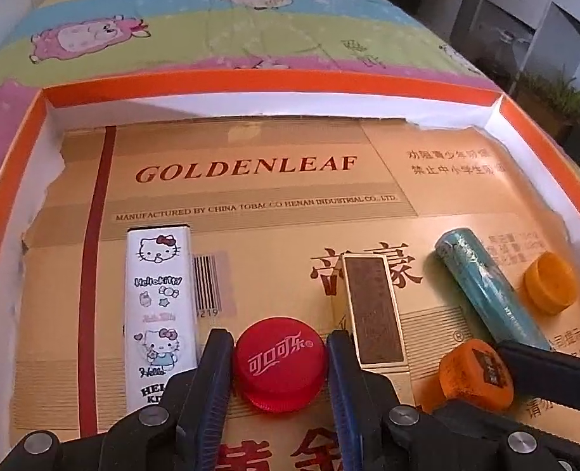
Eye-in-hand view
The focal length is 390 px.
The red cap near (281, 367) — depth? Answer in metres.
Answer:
0.113
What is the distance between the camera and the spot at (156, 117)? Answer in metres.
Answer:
0.201
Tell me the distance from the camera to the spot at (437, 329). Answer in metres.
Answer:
0.146
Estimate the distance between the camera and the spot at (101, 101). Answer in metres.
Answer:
0.184
